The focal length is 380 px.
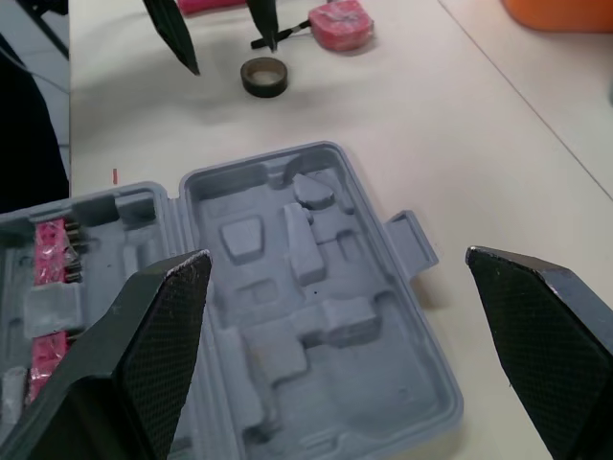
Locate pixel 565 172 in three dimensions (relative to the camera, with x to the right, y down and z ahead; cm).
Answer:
(20.2, -4.5, 29.1)

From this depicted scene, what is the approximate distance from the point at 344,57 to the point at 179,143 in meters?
0.178

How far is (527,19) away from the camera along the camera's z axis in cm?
38.1

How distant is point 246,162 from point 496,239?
0.594 ft

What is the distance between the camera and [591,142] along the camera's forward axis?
30.9 centimetres

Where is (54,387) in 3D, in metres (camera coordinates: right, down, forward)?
(-0.037, 0.023, 0.055)

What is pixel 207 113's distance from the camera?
31.9 centimetres

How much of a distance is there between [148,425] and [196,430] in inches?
5.40

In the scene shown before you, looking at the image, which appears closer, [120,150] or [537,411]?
[537,411]

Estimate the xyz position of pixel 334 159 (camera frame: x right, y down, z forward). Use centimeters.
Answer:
(2.0, -5.2, 27.6)

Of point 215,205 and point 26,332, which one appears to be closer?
point 26,332

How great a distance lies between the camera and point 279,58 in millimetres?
356

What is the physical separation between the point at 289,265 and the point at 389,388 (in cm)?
9.3

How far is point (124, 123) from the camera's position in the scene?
313 mm

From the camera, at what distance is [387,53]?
14.33 inches

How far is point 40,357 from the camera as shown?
19.8 cm

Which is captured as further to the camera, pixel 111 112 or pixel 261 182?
pixel 111 112

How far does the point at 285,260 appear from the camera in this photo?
0.799ft

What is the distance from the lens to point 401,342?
21.8 cm

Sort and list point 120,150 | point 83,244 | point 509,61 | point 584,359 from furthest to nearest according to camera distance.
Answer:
point 509,61 → point 120,150 → point 83,244 → point 584,359

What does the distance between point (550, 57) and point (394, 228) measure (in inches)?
11.04

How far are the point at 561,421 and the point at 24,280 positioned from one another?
28.0 cm

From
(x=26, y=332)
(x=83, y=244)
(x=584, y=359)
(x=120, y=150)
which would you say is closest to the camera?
(x=584, y=359)
